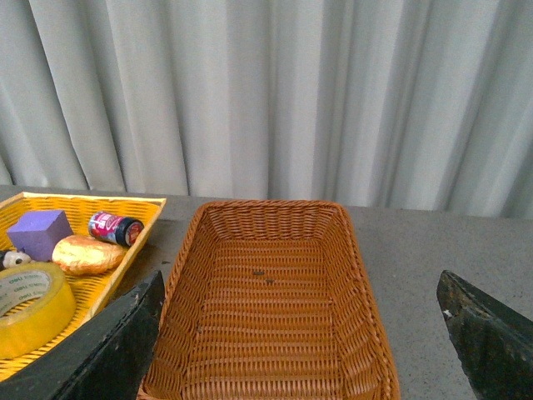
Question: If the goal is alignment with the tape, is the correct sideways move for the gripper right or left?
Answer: Left.

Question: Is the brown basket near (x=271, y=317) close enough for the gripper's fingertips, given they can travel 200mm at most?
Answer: Nope.

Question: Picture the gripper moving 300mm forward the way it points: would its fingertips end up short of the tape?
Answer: Nope.

